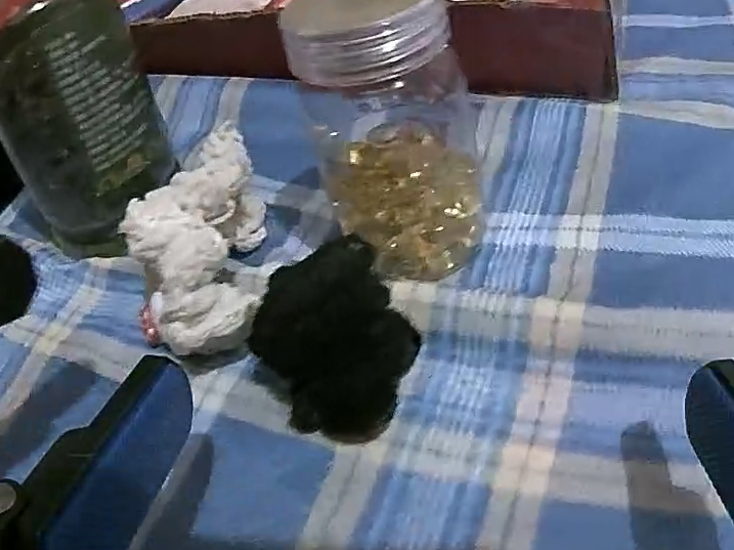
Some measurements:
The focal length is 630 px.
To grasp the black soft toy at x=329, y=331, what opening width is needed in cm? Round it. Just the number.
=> 3
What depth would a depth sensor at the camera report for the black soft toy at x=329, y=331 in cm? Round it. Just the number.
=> 13
